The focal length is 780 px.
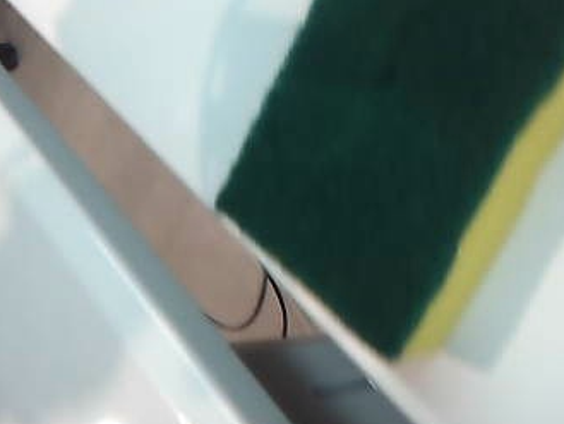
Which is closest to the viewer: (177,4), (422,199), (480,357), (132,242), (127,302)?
(422,199)

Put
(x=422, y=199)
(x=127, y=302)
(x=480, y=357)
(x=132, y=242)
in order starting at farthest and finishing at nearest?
1. (x=132, y=242)
2. (x=127, y=302)
3. (x=480, y=357)
4. (x=422, y=199)

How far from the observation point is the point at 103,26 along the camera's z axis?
0.992 feet

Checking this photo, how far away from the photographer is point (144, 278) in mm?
315

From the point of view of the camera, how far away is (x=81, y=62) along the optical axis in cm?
31.3

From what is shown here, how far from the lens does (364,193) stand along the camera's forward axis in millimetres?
192

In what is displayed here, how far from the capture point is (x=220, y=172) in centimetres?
26.3

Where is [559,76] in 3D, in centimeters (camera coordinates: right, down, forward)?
(5.7, -2.8, 16.2)

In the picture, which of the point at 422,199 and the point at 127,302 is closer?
the point at 422,199

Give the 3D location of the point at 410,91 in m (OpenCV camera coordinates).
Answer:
(0.030, -0.028, 0.183)

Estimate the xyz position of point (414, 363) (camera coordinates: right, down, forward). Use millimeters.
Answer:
(36, 42, 217)

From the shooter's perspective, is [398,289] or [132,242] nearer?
[398,289]

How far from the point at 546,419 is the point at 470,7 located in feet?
0.329

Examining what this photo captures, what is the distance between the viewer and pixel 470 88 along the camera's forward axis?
173mm

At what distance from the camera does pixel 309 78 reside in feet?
0.660

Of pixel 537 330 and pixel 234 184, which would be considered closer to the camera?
pixel 537 330

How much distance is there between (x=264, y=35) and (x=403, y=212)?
0.300ft

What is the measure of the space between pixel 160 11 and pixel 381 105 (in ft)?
0.408

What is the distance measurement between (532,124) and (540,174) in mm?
29

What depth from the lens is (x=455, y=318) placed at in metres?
0.205

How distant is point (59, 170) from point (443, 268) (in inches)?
8.61

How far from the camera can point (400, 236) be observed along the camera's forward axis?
18.6 cm

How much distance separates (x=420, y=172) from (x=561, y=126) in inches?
1.31
